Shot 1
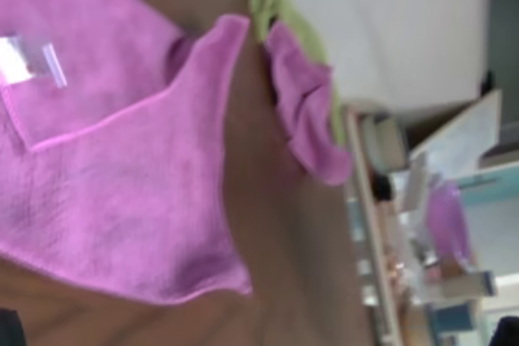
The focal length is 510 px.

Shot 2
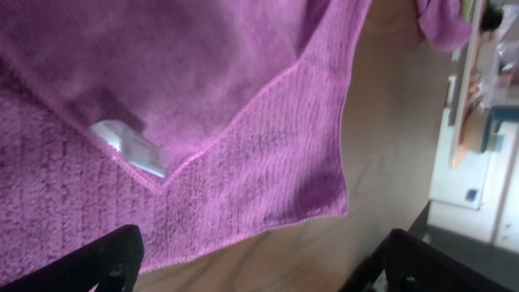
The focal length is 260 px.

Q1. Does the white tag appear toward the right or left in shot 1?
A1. left

